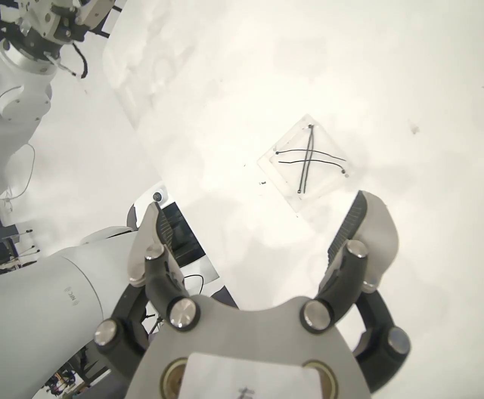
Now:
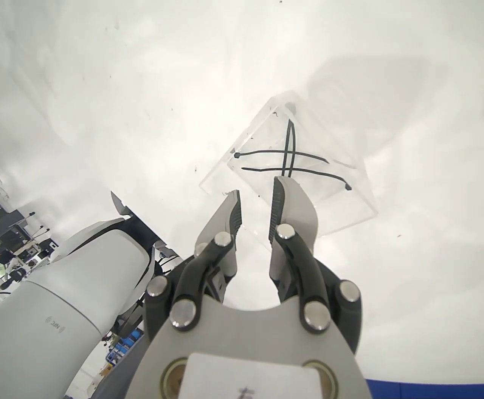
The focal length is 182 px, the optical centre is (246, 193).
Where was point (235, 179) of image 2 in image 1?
[272, 169]
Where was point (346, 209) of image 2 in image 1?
[343, 189]
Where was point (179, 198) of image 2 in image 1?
[225, 187]
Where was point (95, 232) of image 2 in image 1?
[121, 231]
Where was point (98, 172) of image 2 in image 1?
[161, 168]
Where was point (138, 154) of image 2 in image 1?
[204, 153]
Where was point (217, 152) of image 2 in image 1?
[263, 151]
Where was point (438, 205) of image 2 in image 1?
[398, 182]
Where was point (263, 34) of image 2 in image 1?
[301, 91]
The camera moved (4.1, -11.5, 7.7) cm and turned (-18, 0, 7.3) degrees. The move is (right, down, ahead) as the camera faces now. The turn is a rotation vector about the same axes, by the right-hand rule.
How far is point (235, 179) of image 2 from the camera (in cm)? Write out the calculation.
Same point in image 1: (272, 169)
Lens distortion: small
Without the rotation = (272, 169) rotated by (18, 0, -7.3) degrees = (267, 103)
Shift in y = 103 − 179 = -76 px
Pixels from centre = 103 − 193 = -90 px
Depth = (focal length × move down − pixels from centre × move ahead) / shift = (182 × (-11.5) − (-90) × 7.7) / (-76) = (-2093 − (-693)) / (-76) = -1400 / (-76) = 18.4 cm
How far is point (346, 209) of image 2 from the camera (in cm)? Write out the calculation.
Same point in image 1: (343, 189)
Lens distortion: small
Without the rotation = (343, 189) rotated by (18, 0, -7.3) degrees = (345, 116)
Shift in y = 116 − 209 = -93 px
Pixels from centre = 116 − 193 = -77 px
Depth = (focal length × move down − pixels from centre × move ahead) / shift = (182 × (-11.5) − (-77) × 7.7) / (-93) = (-2093 − (-592.9)) / (-93) = -1500.1 / (-93) = 16.1 cm
